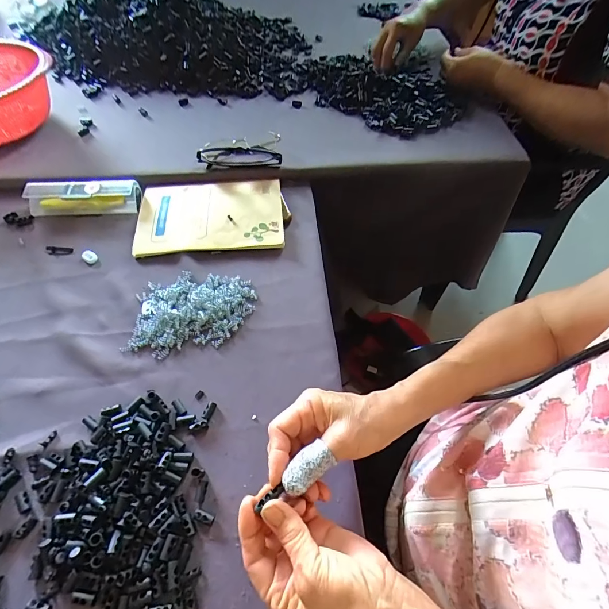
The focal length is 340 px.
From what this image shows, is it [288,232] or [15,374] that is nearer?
[15,374]

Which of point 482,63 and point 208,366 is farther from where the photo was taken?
point 482,63

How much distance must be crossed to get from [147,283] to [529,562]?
46.7 centimetres

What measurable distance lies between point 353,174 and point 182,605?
0.557 meters

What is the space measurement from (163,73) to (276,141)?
1.089ft

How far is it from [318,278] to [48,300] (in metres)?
0.345

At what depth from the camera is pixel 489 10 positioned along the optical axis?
2.652 ft

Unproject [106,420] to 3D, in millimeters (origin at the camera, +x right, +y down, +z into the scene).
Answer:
(-201, 117, 349)

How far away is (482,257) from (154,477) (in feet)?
2.309

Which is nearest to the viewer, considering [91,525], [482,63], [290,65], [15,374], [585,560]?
[585,560]

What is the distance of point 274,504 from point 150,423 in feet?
0.554

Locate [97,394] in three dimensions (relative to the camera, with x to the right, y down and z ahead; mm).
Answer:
(-224, 97, 373)

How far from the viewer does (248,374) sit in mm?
388

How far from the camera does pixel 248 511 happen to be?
251 mm

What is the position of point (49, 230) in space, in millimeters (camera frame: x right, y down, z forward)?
(-375, -109, 507)

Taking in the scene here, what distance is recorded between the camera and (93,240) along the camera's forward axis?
1.631 feet

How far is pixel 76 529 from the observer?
29.5 cm

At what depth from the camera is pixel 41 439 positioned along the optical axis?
1.132 feet

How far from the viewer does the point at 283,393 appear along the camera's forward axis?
378 mm

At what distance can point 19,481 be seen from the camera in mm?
324

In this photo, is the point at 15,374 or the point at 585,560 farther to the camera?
the point at 15,374

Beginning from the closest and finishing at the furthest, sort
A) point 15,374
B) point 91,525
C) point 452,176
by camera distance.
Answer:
point 91,525, point 15,374, point 452,176

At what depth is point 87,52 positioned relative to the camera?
711 mm
